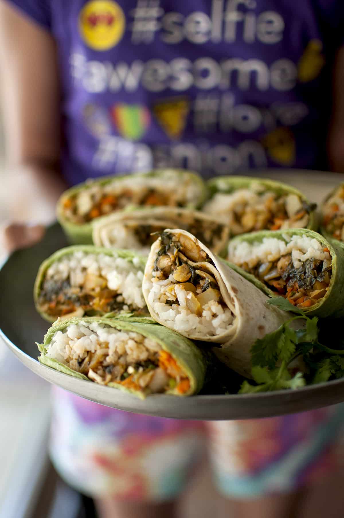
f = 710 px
Distance of the cilantro leaf near <272, 381> from the lens? Report lengths in millimeters. A rough figure will do. Digits only. 351
